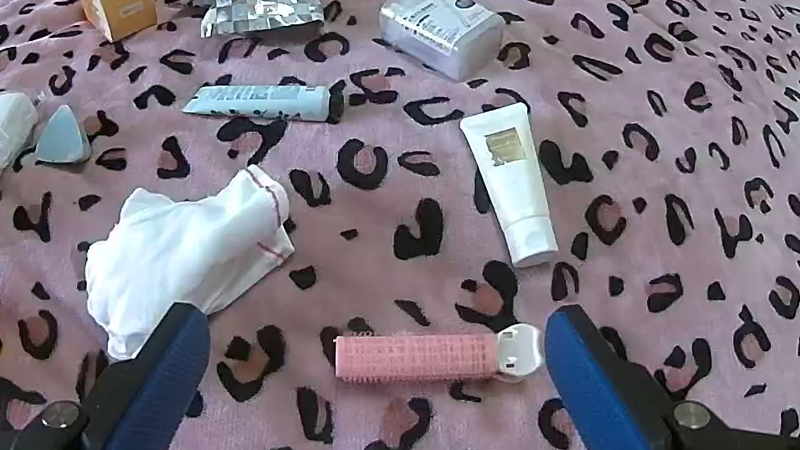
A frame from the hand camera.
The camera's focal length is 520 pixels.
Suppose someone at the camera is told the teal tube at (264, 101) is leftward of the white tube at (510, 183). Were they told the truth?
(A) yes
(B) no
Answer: A
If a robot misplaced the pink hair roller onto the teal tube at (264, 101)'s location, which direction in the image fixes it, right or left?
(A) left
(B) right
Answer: B
